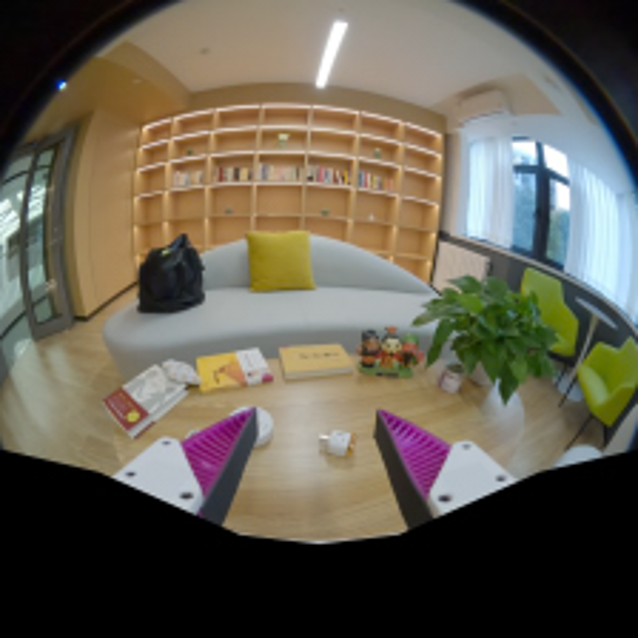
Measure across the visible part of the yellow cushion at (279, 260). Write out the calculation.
Real size ≈ 36.2 cm
Endpoints: (249, 260), (309, 260)
Size in the image = 309 − 249 = 60 px
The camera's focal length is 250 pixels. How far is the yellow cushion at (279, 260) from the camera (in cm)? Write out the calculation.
Distance from the camera = focal length × real size ÷ size in the image = 250 × 36.2 ÷ 60 = 150.8 cm
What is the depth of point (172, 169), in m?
2.158
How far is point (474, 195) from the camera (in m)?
2.486
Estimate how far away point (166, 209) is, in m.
2.303
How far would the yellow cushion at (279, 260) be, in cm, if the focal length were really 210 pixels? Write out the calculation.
Distance from the camera = focal length × real size ÷ size in the image = 210 × 36.2 ÷ 60 = 126.7 cm
